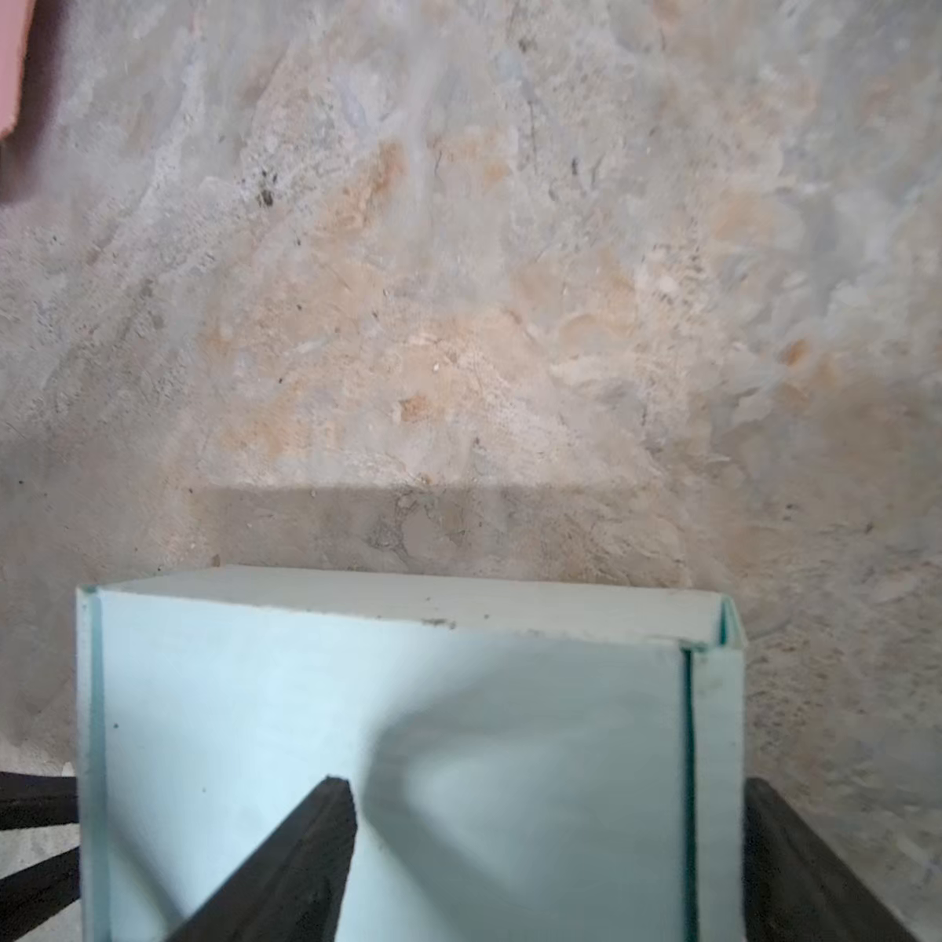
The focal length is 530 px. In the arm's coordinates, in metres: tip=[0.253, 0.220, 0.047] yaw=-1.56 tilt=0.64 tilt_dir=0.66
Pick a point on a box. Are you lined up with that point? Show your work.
Box: pixel (524, 717)
Going straight down, the gripper lands at: (524, 810)
Gap right in the picture ~ 0.003 m
Gap up in the picture ~ 0.017 m
Picture right, in the arm's axes = (cos(yaw), sin(yaw)) = (cos(-1.56), sin(-1.56)) = (0.011, -1.000)
Picture up, in the arm's axes = (-sin(yaw), cos(yaw)) = (1.000, 0.011)
Move = gap right * picture right + gap up * picture up = 0.003 * (0.011, -1.000) + 0.017 * (1.000, 0.011) = (0.017, -0.003) m
Target = tip + move = (0.253, 0.220) + (0.017, -0.003) = (0.270, 0.217) m
Length of the move = sqrt(0.017**2 + (-0.003)**2) = 0.017 m
Lined up (within 0.02 m)? 0.017 < 0.02, so yes
